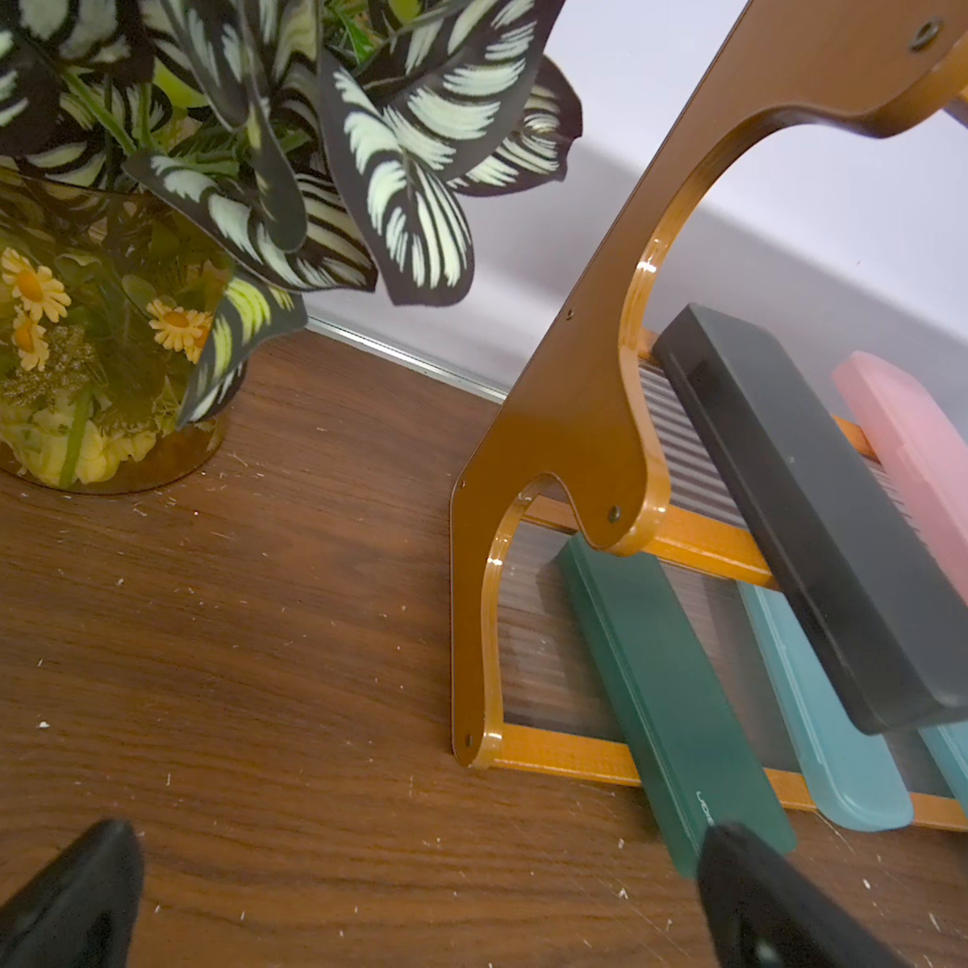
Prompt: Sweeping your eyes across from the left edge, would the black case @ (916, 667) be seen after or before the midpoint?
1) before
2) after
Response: 2) after

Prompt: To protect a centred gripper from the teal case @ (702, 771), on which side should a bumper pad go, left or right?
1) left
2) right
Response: 2) right

